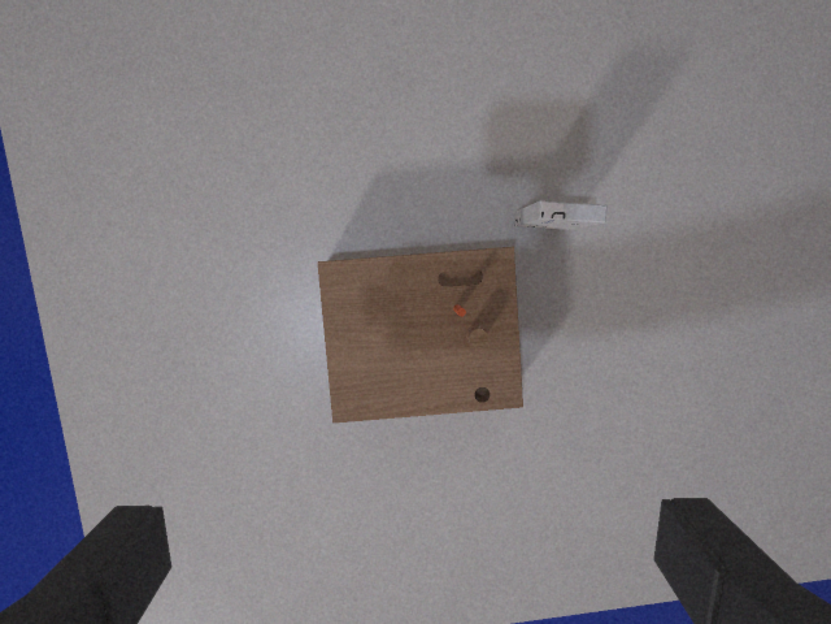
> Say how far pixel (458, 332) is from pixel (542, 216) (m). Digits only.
0.092
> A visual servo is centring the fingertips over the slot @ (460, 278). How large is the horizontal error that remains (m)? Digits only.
0.058
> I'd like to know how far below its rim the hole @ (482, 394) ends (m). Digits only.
0.014
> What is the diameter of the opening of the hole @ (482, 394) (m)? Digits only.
0.011
